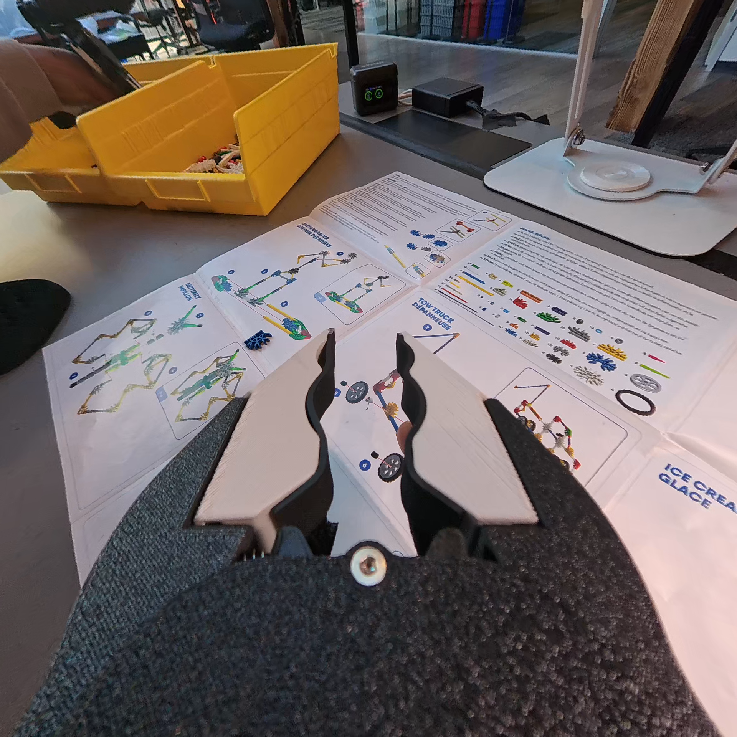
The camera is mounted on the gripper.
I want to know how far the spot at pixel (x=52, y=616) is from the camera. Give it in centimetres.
It's roughly 15.7 centimetres from the lens.
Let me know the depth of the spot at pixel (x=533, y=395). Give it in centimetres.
The camera is 19.9 centimetres from the spot at pixel (x=533, y=395).
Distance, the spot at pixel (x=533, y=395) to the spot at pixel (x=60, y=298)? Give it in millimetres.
Somewhere around 437 millimetres.
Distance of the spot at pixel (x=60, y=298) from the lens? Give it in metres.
Approximately 0.309 metres.
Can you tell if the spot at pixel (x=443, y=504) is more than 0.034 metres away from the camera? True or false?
True
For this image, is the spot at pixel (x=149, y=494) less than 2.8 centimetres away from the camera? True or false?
False
